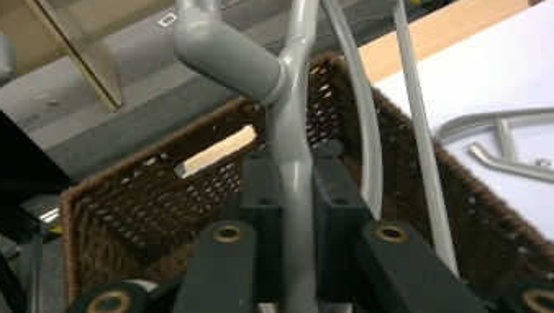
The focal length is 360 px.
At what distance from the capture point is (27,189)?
1.143 m

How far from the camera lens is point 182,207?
1.115 feet

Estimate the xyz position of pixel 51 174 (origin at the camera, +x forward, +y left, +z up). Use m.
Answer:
(1.199, 0.788, -0.063)

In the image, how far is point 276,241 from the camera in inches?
3.16

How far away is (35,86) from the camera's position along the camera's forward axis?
6.334ft

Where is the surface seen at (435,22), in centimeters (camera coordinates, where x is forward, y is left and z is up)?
(52.4, -22.9, 19.6)

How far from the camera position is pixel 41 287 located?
1131 millimetres

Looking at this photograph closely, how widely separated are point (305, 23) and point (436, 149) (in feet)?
0.522

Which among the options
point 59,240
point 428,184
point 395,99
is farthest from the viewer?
point 59,240

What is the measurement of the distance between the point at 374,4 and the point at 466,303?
1853 millimetres

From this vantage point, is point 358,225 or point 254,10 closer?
point 358,225

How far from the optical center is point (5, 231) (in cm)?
117.9

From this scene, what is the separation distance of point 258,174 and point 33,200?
60.51 inches

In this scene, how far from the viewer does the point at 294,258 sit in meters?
0.087

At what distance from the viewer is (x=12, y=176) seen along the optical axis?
1.128 metres

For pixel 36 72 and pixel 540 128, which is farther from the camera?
pixel 36 72

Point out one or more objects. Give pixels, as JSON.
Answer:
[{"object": "grey hanger", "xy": [297, 202]}]

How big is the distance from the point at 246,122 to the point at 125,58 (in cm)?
187.6
